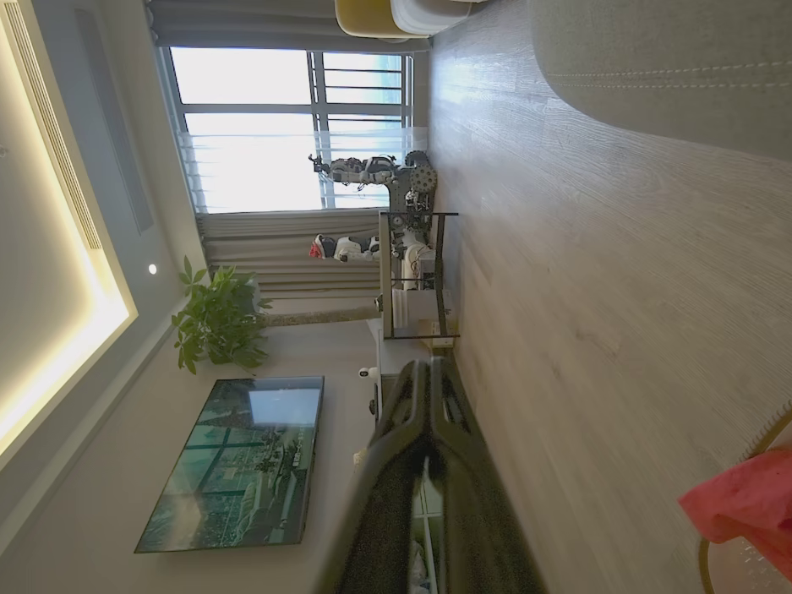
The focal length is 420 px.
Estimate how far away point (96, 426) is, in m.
2.863
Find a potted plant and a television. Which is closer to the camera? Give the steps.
Potted plant: at (218, 316), depth: about 355.0 cm
Television: at (240, 460), depth: about 260.9 cm
Depths: 260.9 < 355.0
Answer: television
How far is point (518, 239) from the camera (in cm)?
147.1
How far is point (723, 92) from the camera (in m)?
0.238
